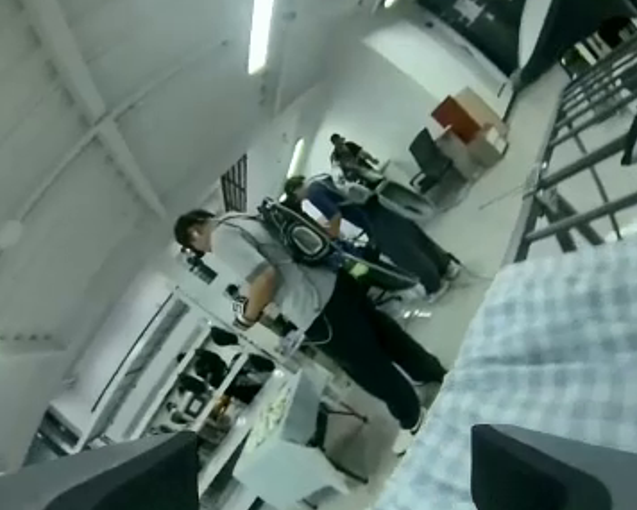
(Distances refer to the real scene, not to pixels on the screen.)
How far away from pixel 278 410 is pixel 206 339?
1.230m

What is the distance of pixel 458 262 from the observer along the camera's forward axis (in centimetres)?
220.5

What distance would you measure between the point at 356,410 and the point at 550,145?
227.9cm

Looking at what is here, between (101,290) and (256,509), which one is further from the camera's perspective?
(101,290)

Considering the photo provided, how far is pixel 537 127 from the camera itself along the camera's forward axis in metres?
2.617

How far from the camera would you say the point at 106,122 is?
151.7 centimetres

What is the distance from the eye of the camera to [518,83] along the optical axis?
426.7 cm

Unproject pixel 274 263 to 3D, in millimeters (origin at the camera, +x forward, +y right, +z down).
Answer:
(1263, -205, 39)

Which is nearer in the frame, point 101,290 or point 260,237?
point 260,237

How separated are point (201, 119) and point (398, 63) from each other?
270.0cm

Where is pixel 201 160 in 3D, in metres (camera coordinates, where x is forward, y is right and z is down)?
(3.269, -1.462, -1.217)

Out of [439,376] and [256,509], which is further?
[256,509]

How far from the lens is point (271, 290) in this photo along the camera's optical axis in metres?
1.246

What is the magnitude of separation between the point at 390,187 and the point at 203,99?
206.7 cm

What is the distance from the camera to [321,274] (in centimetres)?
128.1

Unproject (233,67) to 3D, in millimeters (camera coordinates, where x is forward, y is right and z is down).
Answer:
(2552, -879, -1965)

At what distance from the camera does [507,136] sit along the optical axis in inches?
132.01

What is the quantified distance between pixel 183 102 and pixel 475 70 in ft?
15.547

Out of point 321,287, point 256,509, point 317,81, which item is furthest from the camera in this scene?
point 317,81

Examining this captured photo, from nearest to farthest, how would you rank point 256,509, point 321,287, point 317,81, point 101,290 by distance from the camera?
point 321,287 → point 256,509 → point 101,290 → point 317,81

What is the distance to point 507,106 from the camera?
402.1 cm

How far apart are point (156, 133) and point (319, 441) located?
2867 millimetres

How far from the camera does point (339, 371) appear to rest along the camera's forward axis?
295.9 cm
